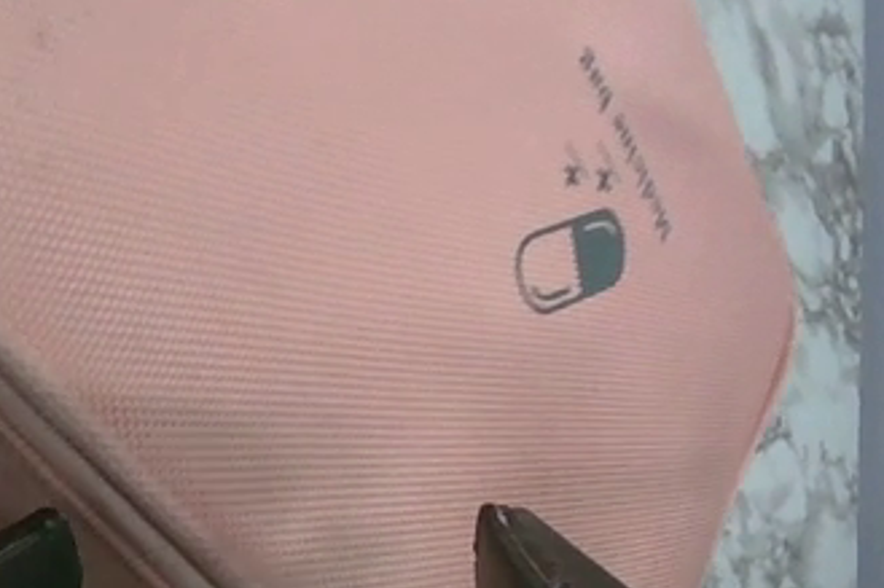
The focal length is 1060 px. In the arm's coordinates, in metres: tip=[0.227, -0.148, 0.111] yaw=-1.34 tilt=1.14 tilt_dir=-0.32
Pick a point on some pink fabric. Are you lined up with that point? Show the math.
Pink fabric: at (221, 162)
Where the gripper would land if it went straight down: (222, 524)
Offset right in the picture ≈ -0.001 m
Offset up in the picture ≈ 0.054 m
Picture right, in the arm's axes = (cos(yaw), sin(yaw)) = (cos(-1.34), sin(-1.34)) = (0.229, -0.973)
Picture up, in the arm's axes = (-sin(yaw), cos(yaw)) = (0.973, 0.229)
Move = offset right · picture right + offset up · picture up = -0.001 · (0.229, -0.973) + 0.054 · (0.973, 0.229) = (0.052, 0.013) m
New position = tip + move = (0.227, -0.148) + (0.052, 0.013) = (0.279, -0.135) m
Length of the move = √(0.052² + 0.013²) = 0.054 m
Lined up (within 0.02 m)? 0.054 ≥ 0.02, so no
